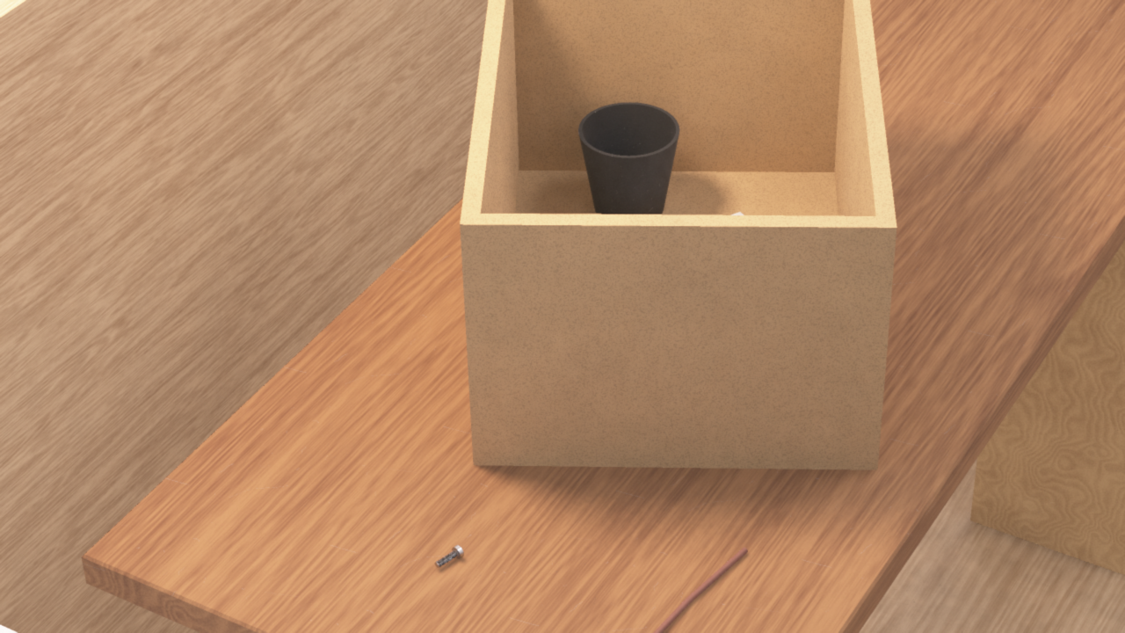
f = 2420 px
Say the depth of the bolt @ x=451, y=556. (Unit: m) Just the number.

1.72

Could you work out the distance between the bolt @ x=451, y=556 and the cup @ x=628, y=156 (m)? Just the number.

0.42

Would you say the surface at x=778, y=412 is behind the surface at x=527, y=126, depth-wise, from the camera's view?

Nope

